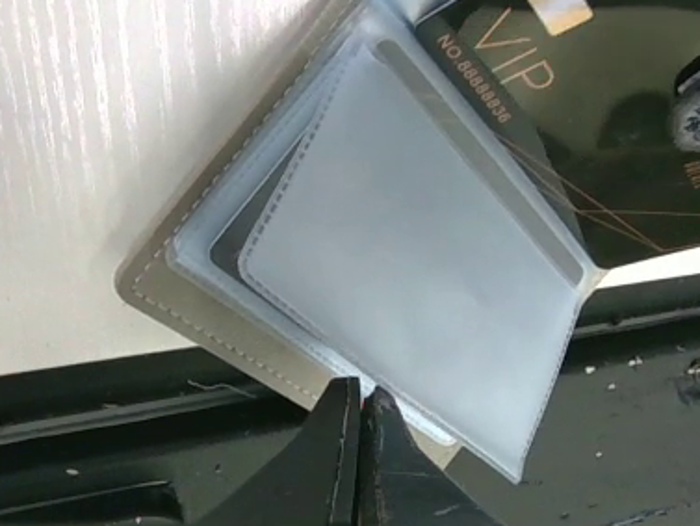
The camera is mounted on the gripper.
[request] Does the surface at (x=548, y=116) lie beyond 0.35 metres of the camera? Write 1 for yes and 0 for no.
[reply] 0
[request] Does the surface at (x=674, y=25) lie beyond 0.2 metres of the camera? Write 1 for yes and 0 for no.
[reply] 0
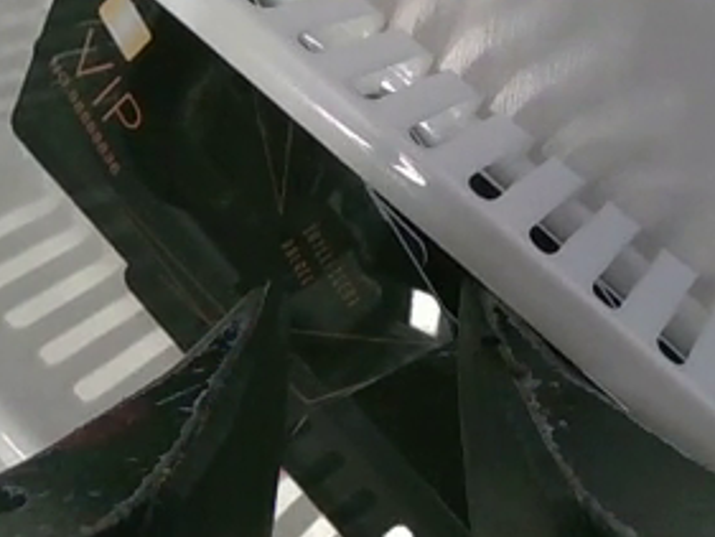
[request] Does the surface at (x=235, y=204) lie beyond 0.08 metres of the camera? Write 1 for yes and 0 for no.
[reply] 1
[request] Does the surface at (x=278, y=136) lie beyond 0.36 metres of the camera? Write 1 for yes and 0 for no.
[reply] 0
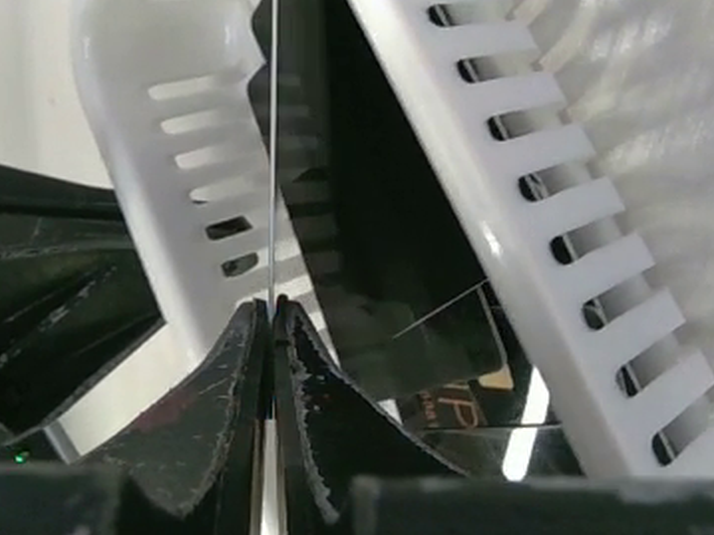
[request] Does the surface at (x=583, y=221) lie beyond 0.05 metres of the camera? Write 1 for yes and 0 for no.
[reply] 1
[request] Does the surface at (x=353, y=418) lie beyond 0.13 metres of the camera? Write 1 for yes and 0 for no.
[reply] 0
